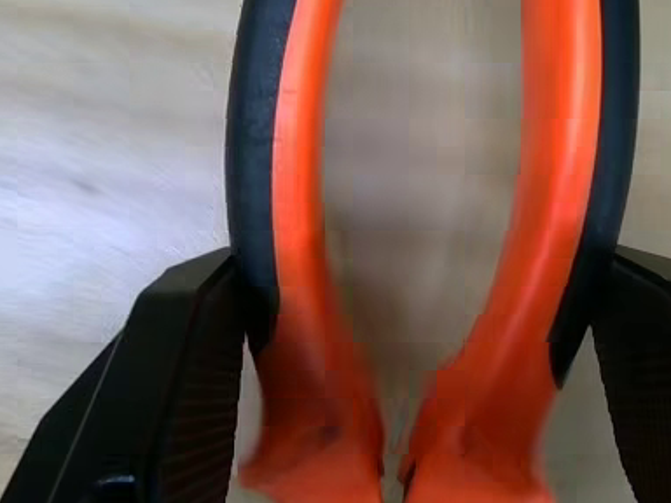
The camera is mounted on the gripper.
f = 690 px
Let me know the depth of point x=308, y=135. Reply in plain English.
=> 8.3 centimetres.
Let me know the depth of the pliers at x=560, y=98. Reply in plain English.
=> 8.0 centimetres.
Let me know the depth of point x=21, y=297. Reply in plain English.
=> 13.2 centimetres.
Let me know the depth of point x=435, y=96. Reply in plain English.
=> 13.7 centimetres.
